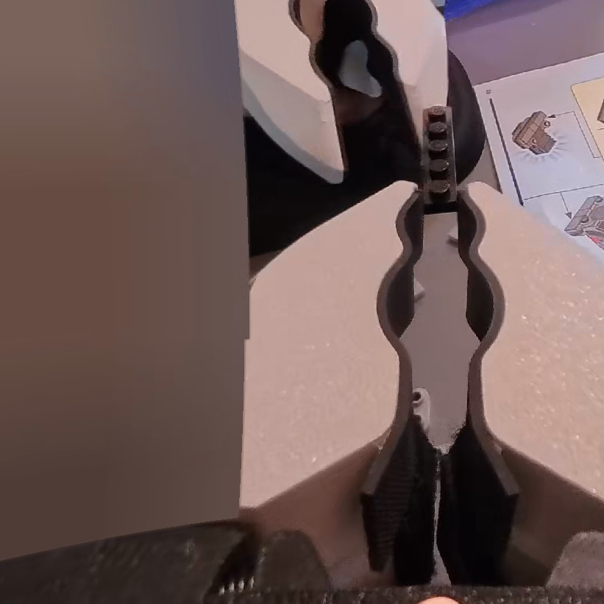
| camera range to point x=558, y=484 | 64 mm |
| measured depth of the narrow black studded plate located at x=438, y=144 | 143 mm |
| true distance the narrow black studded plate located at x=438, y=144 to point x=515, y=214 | 44 mm |
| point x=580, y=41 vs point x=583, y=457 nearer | Point x=583, y=457 |
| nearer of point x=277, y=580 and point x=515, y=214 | Point x=277, y=580 |
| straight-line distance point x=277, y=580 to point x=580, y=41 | 309 mm |
